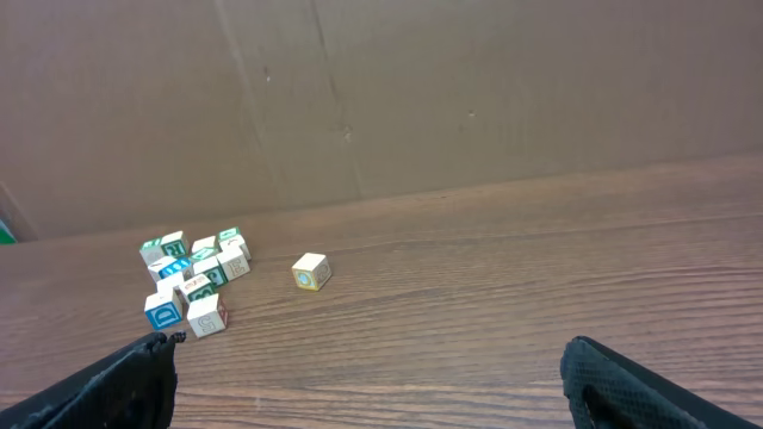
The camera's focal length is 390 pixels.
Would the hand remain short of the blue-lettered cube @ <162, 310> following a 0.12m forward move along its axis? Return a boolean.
true
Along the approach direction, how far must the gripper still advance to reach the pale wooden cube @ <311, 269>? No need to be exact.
29cm
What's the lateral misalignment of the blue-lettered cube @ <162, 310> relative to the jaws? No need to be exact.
left 24cm
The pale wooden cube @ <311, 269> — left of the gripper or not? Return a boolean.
true
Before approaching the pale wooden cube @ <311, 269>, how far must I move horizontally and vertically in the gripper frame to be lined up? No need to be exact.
left 8cm, down 17cm
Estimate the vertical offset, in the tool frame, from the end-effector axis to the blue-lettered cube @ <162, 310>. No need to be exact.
down 21cm
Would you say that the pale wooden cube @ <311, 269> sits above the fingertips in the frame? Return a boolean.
true
